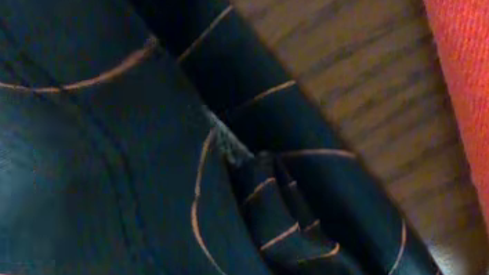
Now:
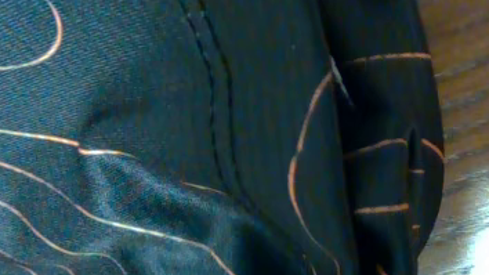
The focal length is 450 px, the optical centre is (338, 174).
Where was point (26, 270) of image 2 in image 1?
out of view
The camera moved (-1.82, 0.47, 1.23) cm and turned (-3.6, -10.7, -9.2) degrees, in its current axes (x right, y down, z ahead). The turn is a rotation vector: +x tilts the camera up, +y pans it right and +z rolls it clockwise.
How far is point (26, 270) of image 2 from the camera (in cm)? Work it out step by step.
Match in image 1: out of view, so can't triangulate
Depth by eye ≈ 10.6 cm
